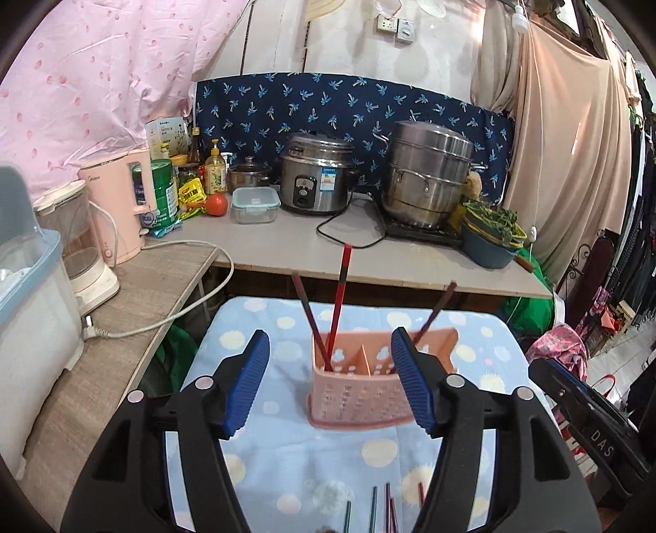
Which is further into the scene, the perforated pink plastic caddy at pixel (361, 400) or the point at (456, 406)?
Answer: the perforated pink plastic caddy at pixel (361, 400)
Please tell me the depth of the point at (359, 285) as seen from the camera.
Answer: 625 mm
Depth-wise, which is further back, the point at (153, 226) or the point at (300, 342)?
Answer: the point at (153, 226)
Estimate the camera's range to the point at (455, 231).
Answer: 788 mm
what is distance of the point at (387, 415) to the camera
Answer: 291 mm
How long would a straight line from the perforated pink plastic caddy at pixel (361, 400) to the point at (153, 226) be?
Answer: 680 mm
